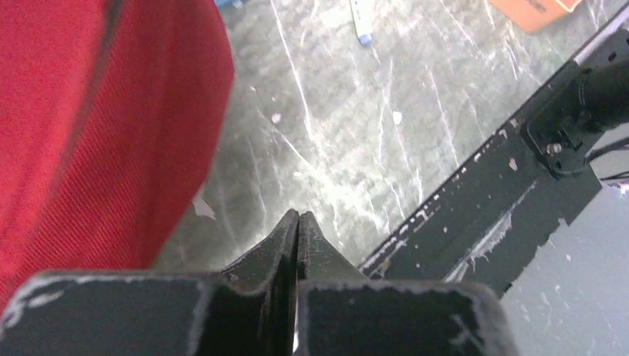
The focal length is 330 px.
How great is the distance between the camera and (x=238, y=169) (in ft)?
0.814

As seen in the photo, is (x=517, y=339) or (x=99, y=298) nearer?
(x=99, y=298)

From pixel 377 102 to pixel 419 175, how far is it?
0.074 metres

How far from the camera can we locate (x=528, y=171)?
325 millimetres

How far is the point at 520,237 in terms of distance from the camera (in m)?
0.313

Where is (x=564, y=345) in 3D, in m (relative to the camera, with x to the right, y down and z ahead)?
(0.241, 0.161, 0.318)

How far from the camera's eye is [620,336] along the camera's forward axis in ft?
1.112

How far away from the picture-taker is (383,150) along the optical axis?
0.284 meters

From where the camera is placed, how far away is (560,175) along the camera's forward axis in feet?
1.074

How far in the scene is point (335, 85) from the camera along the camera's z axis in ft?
0.908

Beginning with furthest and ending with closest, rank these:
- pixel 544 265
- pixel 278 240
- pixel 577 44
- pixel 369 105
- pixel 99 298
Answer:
pixel 577 44 > pixel 544 265 > pixel 369 105 > pixel 278 240 > pixel 99 298

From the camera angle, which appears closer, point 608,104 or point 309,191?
point 309,191

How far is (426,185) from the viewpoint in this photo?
11.54 inches

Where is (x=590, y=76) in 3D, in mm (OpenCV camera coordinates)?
(278, -102, 332)

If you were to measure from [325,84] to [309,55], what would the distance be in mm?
26

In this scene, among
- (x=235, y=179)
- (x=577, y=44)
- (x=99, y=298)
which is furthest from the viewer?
(x=577, y=44)

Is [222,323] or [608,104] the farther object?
[608,104]

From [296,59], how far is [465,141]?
17.2 cm

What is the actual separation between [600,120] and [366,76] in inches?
9.62

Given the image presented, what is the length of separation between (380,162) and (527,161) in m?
0.161

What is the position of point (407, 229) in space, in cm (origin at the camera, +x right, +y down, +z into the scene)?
(7.9, 4.4, 28.3)

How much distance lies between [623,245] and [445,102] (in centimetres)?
25.6

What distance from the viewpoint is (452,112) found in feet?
1.009
